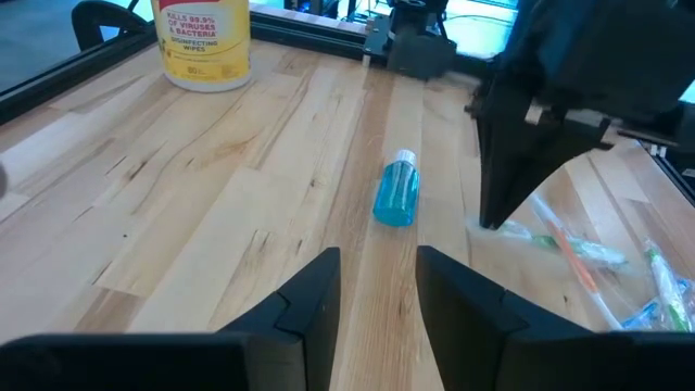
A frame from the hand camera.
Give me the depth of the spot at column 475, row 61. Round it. 0.20 meters
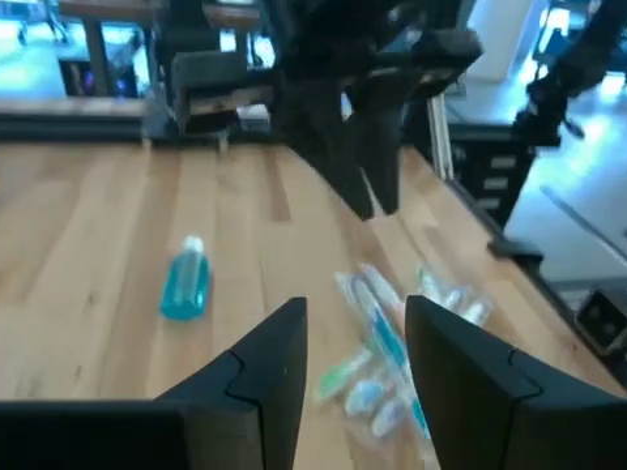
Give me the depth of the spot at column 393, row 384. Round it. 0.31 meters
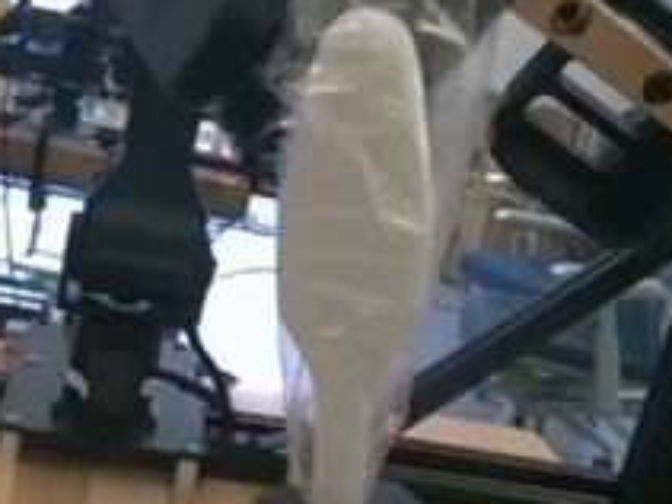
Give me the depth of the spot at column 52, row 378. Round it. 0.63 meters
